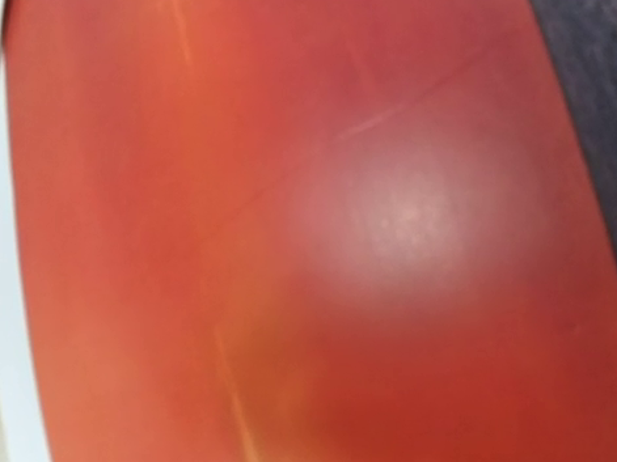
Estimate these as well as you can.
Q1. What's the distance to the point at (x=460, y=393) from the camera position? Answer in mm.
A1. 107 mm

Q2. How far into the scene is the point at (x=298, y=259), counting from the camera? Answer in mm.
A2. 123 mm

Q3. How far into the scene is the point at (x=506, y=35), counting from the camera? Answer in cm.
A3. 10.8 cm

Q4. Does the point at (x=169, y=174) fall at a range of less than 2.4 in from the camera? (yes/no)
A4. No

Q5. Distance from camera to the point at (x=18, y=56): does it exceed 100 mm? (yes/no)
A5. Yes

